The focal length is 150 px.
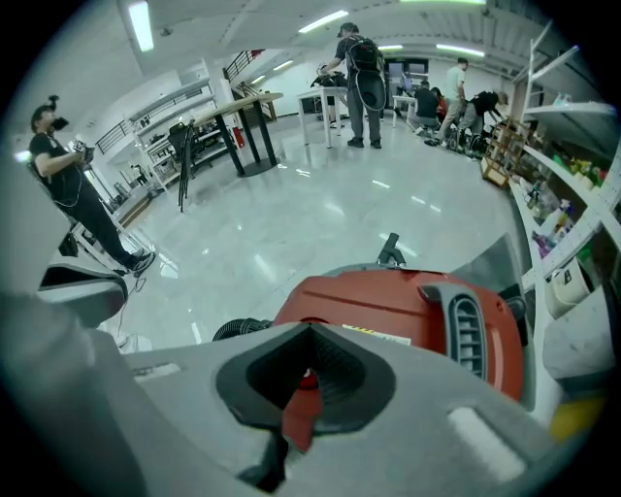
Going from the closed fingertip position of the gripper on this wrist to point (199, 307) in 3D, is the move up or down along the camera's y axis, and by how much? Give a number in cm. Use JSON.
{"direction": "down", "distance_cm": 22.7}

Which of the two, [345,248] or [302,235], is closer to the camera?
[345,248]

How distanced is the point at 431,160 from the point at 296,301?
2.079 metres

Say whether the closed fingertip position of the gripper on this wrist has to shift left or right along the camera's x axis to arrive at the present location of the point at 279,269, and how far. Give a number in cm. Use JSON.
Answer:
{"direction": "left", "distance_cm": 14.2}

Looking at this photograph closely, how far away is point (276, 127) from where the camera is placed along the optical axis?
11.993 feet

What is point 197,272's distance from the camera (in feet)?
2.403

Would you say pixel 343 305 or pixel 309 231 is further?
pixel 309 231

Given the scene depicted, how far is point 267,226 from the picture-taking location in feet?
2.852

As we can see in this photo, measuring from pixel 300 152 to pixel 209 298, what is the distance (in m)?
1.906

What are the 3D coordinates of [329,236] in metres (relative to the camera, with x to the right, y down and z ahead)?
(0.088, -0.072, 0.744)

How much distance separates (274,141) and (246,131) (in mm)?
1401

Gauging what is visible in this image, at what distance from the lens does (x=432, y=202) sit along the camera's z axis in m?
0.809

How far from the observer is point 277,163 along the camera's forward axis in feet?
5.154

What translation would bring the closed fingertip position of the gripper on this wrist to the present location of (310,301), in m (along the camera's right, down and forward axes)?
(0.006, -0.004, 0.030)

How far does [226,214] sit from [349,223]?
936mm

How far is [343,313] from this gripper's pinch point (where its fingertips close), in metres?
0.039

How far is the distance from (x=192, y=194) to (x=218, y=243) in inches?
55.03

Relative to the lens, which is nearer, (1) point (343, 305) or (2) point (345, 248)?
(1) point (343, 305)

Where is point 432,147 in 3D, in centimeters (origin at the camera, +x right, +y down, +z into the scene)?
(184.8, -159.3, 160.6)

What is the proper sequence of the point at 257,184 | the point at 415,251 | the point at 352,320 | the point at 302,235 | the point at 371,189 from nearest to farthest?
1. the point at 352,320
2. the point at 415,251
3. the point at 302,235
4. the point at 371,189
5. the point at 257,184

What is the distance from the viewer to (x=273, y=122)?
4.409 meters

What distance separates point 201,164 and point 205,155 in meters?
0.323

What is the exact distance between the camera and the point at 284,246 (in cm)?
75.1

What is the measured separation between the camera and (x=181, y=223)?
1.134 metres

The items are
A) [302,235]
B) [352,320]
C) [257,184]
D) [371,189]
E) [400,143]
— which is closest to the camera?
[352,320]

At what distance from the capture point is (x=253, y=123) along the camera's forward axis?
3975mm

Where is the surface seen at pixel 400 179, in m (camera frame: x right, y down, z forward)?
(0.718, -0.582, 1.028)
